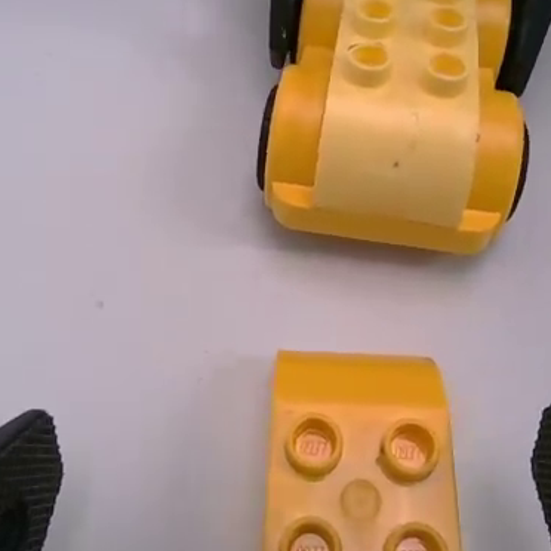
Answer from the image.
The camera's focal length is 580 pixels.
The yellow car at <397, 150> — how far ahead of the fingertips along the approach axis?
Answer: ~4.6 cm
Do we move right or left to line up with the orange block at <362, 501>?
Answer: Right
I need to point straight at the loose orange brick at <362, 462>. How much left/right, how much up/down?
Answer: Right by 1.1 cm / down by 0.4 cm
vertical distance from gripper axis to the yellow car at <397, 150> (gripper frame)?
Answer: Up by 3.4 cm
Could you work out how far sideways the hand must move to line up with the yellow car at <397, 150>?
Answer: Right by 2.1 cm
